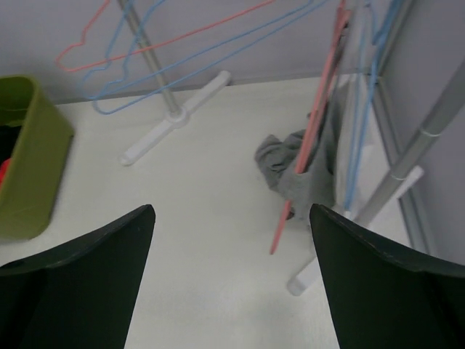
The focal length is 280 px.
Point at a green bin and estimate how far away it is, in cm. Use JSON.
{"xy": [31, 181], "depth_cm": 59.9}
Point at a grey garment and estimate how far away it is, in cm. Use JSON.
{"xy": [270, 150], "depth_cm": 65.4}
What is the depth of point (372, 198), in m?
0.443
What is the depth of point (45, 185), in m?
0.647
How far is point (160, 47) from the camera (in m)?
0.710
